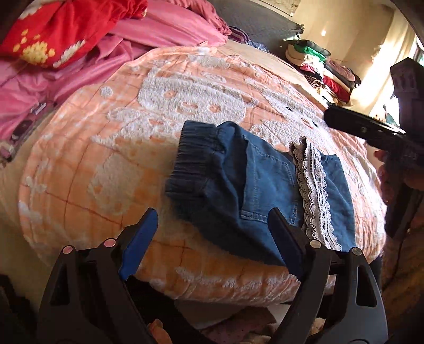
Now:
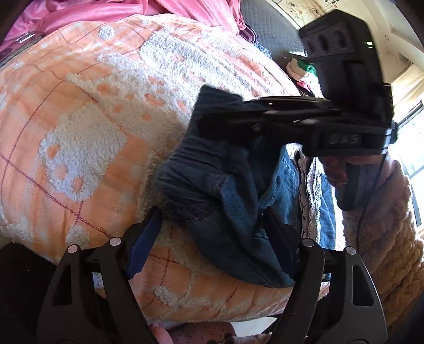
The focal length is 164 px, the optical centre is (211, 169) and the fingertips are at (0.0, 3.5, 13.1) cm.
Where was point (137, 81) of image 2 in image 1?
[142, 127]
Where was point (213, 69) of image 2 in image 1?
[203, 93]
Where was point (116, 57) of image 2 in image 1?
[121, 111]
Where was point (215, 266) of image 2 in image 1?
[221, 250]
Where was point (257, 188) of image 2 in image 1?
[235, 184]
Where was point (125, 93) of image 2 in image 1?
[135, 140]
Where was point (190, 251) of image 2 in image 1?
[199, 239]
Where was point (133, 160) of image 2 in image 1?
[150, 183]
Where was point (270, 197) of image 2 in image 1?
[251, 189]
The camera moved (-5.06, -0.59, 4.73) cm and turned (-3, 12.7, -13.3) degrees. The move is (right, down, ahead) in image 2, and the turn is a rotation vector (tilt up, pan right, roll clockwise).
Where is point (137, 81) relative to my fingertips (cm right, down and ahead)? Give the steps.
Match in image 1: (142, 127)
Lens distortion: too large to triangulate
Depth by eye ≈ 14.4 cm
Right of the camera ≈ -8.0 cm
Down from the camera ≈ -9.5 cm
Offset = (right, down, depth) - fingertips = (-8.0, -9.5, 14.4) - (0.0, 3.5, 13.1) = (-8.0, -13.0, 1.3) cm
Between the fingers? no
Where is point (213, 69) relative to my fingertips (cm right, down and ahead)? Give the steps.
Match in image 1: (203, 93)
Lens distortion: large, but it has little effect on this depth
With the camera's turn undone = (203, 93) rotated by (3, -12.7, 13.3) degrees = (185, 76)
Parallax in x = 185 - 213 = -28 px
Pixels from centre = 185 - 211 = -26 px
Depth = (focal length · move right - pixels from centre · move ahead) / parallax = (164 · (-5.06) - (-26) · 4.73) / (-28) = (-829.84 - (-122.98)) / (-28) = -706.86 / (-28) = 25.2 cm
Right of the camera ≈ 0.4 cm
Down from the camera ≈ -17.6 cm
Offset = (right, down, depth) - fingertips = (0.4, -17.6, 25.2) - (0.0, 3.5, 13.1) = (0.4, -21.1, 12.1) cm
Between the fingers? no
